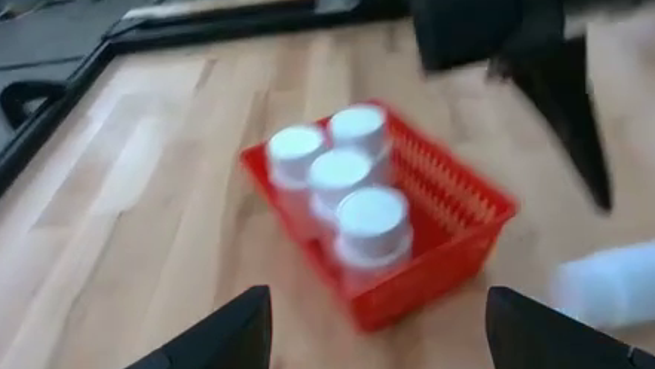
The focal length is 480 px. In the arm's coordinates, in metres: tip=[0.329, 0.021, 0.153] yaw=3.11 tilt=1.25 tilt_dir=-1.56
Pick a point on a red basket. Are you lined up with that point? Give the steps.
Red basket: at (462, 210)
Spot straight below the gripper: below the image
Gap right in the image ≈ 0.054 m
Gap up in the image ≈ 0.164 m
Image right, in the arm's axes = (cos(yaw), sin(yaw)) = (cos(3.11), sin(3.11)) = (-1.000, 0.032)
Image up, in the arm's axes = (-sin(yaw), cos(yaw)) = (-0.032, -1.000)
Move = gap right · image right + gap up · image up = 0.054 · (-1.000, 0.032) + 0.164 · (-0.032, -1.000) = (-0.059, -0.162) m
Goal = tip + move = (0.329, 0.021) + (-0.059, -0.162) = (0.270, -0.141) m
Length of the move = √((-0.059)² + (-0.162)²) = 0.172 m
Lined up (within 0.02 m)? 0.172 ≥ 0.02, so no
